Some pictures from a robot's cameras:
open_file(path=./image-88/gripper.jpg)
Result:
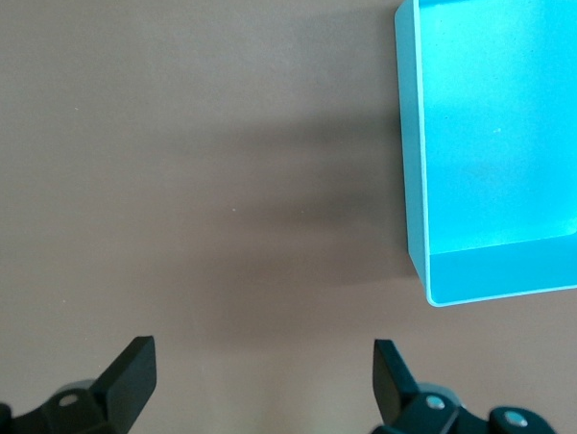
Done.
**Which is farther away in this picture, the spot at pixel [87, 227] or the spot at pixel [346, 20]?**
spot at pixel [87, 227]

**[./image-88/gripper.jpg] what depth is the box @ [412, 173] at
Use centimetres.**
40.5

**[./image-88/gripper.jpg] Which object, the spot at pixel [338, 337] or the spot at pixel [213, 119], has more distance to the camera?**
spot at pixel [338, 337]

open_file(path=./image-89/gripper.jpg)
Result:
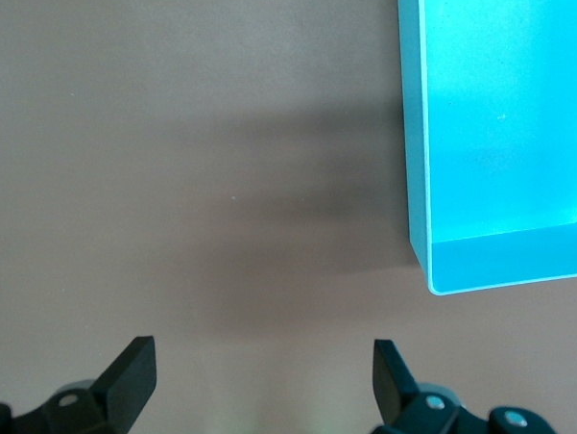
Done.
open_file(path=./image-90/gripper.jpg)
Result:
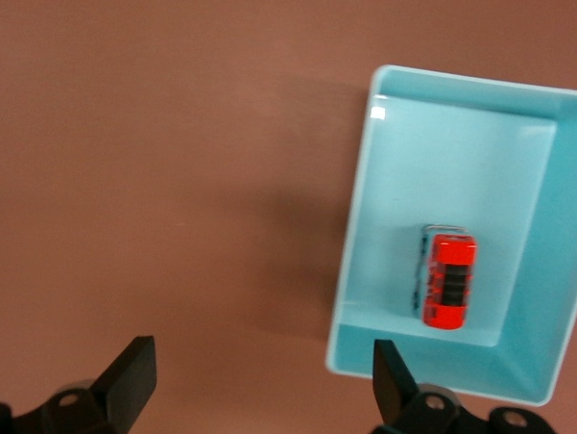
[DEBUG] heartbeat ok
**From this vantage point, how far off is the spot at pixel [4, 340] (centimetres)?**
54.4

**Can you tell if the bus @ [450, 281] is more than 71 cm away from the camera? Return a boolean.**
false

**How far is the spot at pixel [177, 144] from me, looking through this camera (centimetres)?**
47.1

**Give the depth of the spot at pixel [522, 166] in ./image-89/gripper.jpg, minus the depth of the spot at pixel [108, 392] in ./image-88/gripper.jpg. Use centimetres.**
33.3

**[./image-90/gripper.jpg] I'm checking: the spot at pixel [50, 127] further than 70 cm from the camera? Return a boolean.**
false

